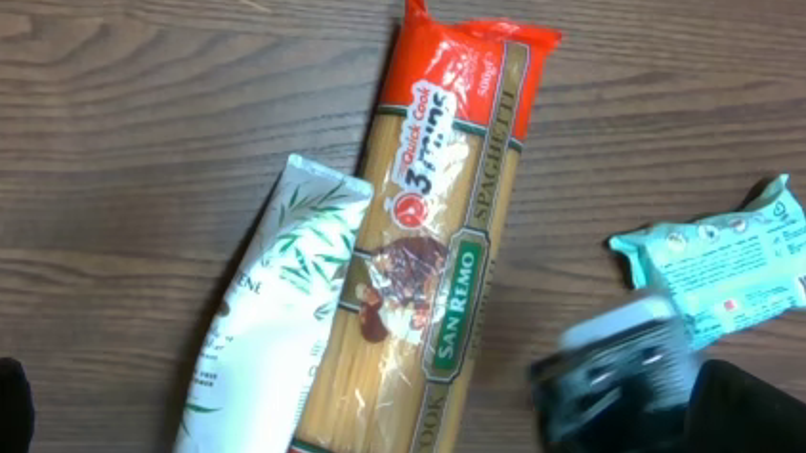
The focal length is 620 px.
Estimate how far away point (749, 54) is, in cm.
39.1
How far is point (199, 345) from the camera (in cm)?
33.2
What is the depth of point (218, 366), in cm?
29.0
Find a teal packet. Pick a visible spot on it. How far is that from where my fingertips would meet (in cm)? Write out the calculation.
Where the fingertips would meet: at (343, 395), depth ≈ 9.5 cm
Teal packet: at (732, 262), depth ≈ 35.1 cm
Ahead = object depth - fingertip depth = 35.1 - 9.5 = 25.6 cm
Right of the fingertips ≈ 21.9 cm
Down from the fingertips ≈ 1.6 cm
Distance = √(ahead² + right² + down²) = √(25.6² + 21.9² + 1.6²) = 33.7 cm
